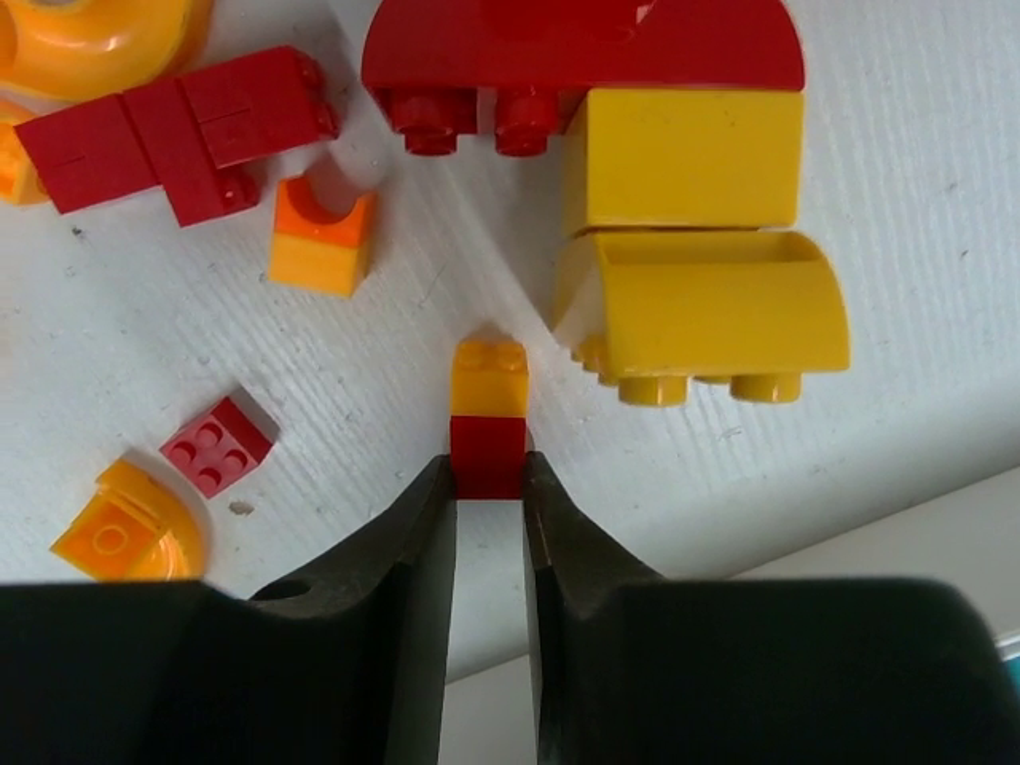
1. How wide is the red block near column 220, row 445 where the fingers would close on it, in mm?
Roughly 18 mm.
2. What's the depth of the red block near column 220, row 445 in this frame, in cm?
Roughly 13.7 cm.
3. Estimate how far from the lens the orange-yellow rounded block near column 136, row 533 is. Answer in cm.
Roughly 14.1 cm.
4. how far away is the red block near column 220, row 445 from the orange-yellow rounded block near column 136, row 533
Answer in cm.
Roughly 2.9 cm.
